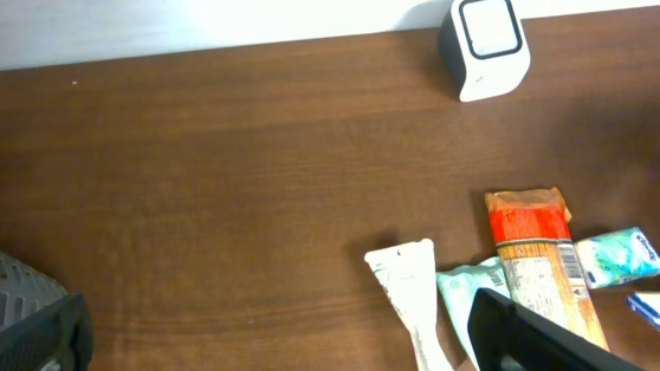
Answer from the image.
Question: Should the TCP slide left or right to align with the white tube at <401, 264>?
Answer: right

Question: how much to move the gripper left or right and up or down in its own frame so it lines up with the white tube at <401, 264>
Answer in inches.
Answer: 5.3in to the right, then 8.2in down

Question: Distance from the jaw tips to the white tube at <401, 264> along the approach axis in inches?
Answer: 10.9in

